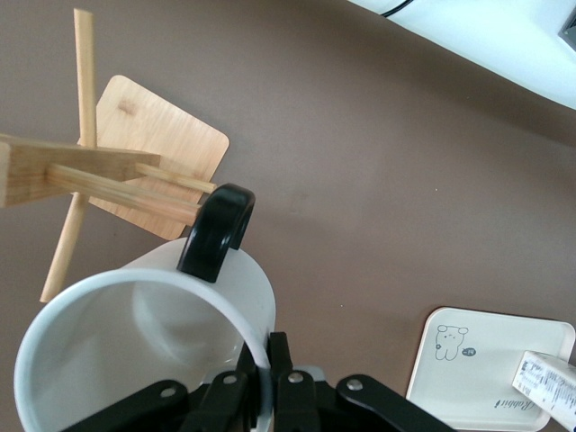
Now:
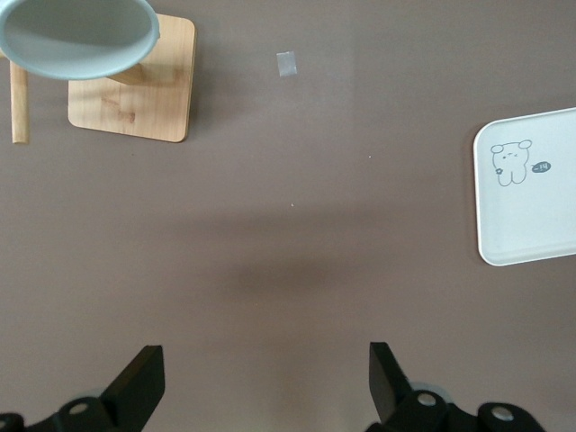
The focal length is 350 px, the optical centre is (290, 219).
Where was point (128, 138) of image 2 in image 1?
[117, 218]
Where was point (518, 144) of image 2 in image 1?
[458, 329]
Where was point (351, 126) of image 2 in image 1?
[335, 275]
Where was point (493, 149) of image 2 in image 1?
[439, 328]
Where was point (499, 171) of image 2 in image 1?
[438, 346]
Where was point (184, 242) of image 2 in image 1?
hidden
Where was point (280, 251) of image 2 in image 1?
hidden
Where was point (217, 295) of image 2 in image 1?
hidden
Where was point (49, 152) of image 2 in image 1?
hidden
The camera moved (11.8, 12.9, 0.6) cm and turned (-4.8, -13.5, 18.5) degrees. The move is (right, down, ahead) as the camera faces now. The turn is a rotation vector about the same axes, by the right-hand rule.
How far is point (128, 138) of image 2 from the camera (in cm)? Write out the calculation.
Same point in image 1: (117, 218)
Lens distortion: small
Corrected for the turn = (117, 218) rotated by (4.8, 13.5, -18.5) degrees = (213, 228)
Disparity in y = 228 − 138 = 90 px
Pixels from centre = 228 − 219 = 9 px
Depth = (focal length × move down − pixels from centre × move ahead) ÷ disparity = (350 × 12.9 − 9 × 0.6) ÷ 90 = (4515 − 5.4) ÷ 90 = 4509.6 ÷ 90 = 50.1 cm
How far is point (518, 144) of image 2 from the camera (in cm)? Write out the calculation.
Same point in image 1: (458, 329)
Lens distortion: small
Corrected for the turn = (458, 329) rotated by (4.8, 13.5, -18.5) degrees = (597, 232)
Disparity in y = 232 − 144 = 88 px
Pixels from centre = 232 − 219 = 13 px
Depth = (focal length × move down − pixels from centre × move ahead) ÷ disparity = (350 × 12.9 − 13 × 0.6) ÷ 88 = (4515 − 7.8) ÷ 88 = 4507.2 ÷ 88 = 51.2 cm
